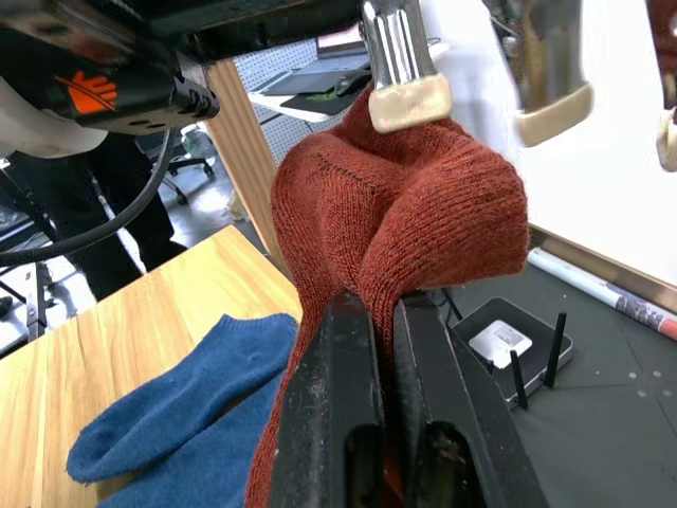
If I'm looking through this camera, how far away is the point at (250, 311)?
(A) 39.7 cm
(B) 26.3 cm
A

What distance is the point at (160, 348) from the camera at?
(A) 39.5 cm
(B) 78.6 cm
A

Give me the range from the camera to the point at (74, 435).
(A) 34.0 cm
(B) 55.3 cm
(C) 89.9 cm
A

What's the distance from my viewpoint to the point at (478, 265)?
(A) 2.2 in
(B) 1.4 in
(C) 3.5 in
C

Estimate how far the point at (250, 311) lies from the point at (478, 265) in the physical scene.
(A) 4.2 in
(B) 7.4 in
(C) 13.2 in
C

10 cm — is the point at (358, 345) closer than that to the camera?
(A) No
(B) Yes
B

